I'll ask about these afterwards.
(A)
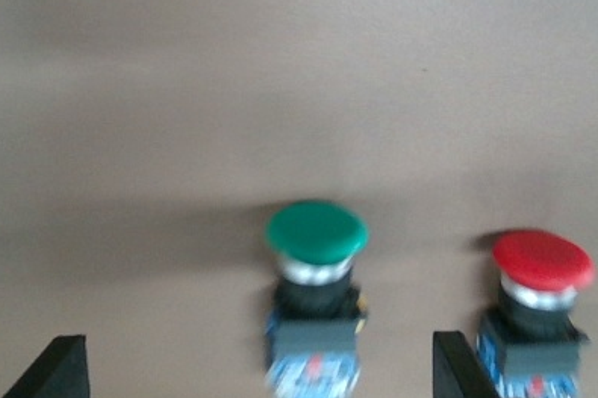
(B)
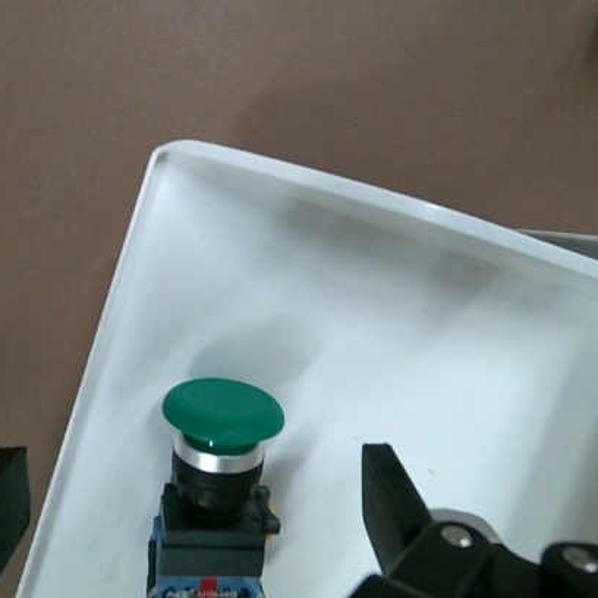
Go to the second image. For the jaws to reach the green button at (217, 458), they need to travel 0.7 centimetres to the right, 0.2 centimetres down and 0.1 centimetres forward.
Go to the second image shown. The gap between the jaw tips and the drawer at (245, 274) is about 6.0 centimetres.
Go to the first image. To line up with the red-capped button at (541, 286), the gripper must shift right.
